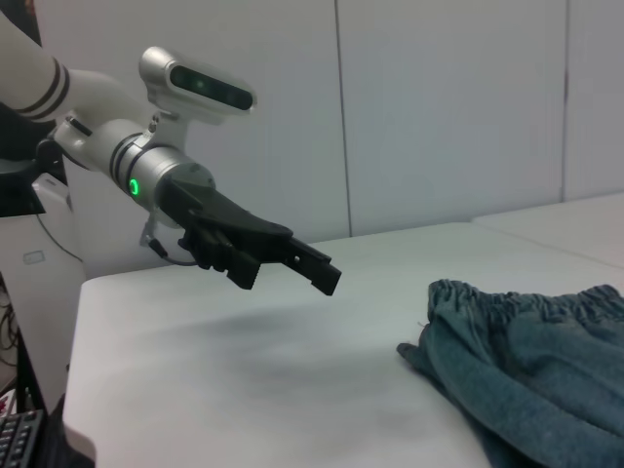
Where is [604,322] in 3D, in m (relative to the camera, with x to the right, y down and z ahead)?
(0.217, 0.066, 0.453)

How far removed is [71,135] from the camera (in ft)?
1.835

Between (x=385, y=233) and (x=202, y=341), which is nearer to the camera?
(x=202, y=341)

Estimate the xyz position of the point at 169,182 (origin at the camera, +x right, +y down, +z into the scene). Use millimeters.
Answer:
(-122, -43, 484)

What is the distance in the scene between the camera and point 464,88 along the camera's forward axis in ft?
3.046

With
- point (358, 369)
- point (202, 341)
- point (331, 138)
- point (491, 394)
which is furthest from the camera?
point (331, 138)

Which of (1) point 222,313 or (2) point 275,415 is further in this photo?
(1) point 222,313

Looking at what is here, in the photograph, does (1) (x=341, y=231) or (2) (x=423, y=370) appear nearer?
(2) (x=423, y=370)

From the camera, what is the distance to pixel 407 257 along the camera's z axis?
78.5 cm

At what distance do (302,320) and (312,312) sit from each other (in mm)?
22

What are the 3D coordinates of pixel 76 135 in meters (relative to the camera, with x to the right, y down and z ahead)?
(-0.226, -0.094, 0.557)

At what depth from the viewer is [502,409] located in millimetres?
390

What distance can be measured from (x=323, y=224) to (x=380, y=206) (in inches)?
3.85

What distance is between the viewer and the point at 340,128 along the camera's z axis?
0.886 m

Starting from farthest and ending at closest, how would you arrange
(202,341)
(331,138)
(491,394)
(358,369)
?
1. (331,138)
2. (202,341)
3. (358,369)
4. (491,394)

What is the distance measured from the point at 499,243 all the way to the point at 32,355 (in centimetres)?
127.3

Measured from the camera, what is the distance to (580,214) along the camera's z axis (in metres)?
0.933

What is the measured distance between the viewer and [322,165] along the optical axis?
2.921ft

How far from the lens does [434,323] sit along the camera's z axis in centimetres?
45.7

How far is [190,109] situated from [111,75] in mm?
328

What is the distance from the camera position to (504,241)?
2.704ft

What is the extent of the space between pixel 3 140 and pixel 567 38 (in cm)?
151.3

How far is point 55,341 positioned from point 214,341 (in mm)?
1171
